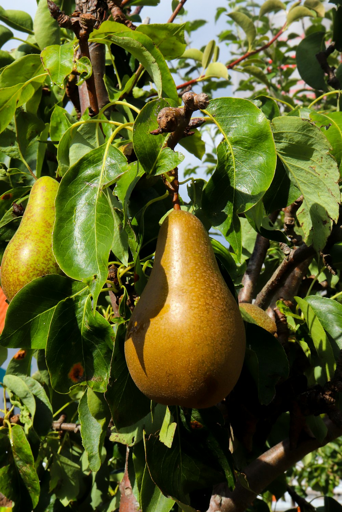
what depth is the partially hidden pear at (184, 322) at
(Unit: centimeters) 43.6cm
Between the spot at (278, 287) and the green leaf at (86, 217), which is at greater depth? The spot at (278, 287)
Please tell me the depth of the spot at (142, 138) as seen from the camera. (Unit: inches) 18.2in
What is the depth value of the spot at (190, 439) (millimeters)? 532mm
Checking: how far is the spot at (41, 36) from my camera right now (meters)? 0.689m
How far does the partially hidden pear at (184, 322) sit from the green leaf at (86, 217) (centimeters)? 9.6cm
